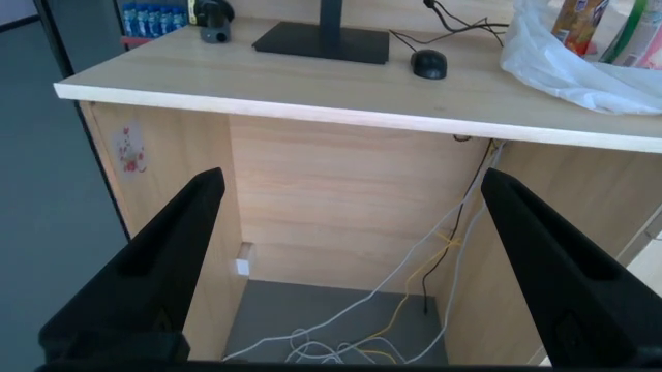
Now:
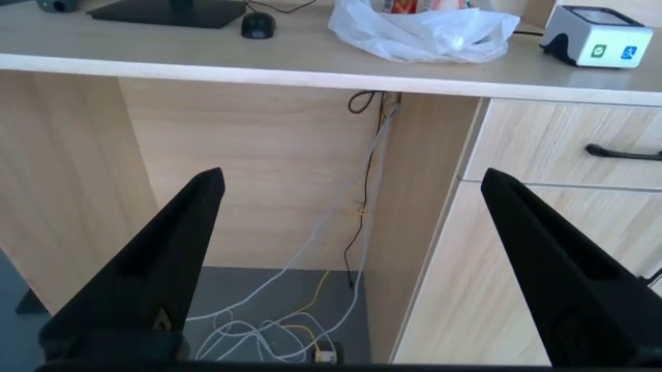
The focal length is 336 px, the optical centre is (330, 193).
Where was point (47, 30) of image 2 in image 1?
[231, 67]
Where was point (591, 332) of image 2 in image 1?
on the gripper
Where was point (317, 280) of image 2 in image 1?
[395, 304]
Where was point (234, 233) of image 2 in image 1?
[312, 252]
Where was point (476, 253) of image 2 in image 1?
hidden
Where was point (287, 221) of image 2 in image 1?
[368, 243]
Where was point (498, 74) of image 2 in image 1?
out of view
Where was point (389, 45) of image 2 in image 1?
[599, 97]
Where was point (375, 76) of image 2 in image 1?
[611, 137]
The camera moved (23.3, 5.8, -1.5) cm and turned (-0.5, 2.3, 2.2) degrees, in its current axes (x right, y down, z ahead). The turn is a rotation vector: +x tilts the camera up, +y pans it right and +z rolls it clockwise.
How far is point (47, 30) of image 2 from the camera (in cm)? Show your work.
Match in image 1: (231, 67)
Lens distortion: small
Without the rotation = (231, 67) rotated by (0.5, -2.3, -2.2) degrees = (211, 66)
Shift in x = 211 - 47 = 164 px
Pixels from centre = 211 - 330 = -119 px
Depth = (focal length × move right - pixels from centre × move ahead) / shift = (336 × 23.3 - (-119) × (-1.5)) / 164 = (7828.8 - 178.5) / 164 = 7650.3 / 164 = 46.6 cm
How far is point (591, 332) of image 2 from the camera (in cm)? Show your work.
Match in image 1: it moves with the camera, so can't triangulate
Depth ≈ 7.5 cm
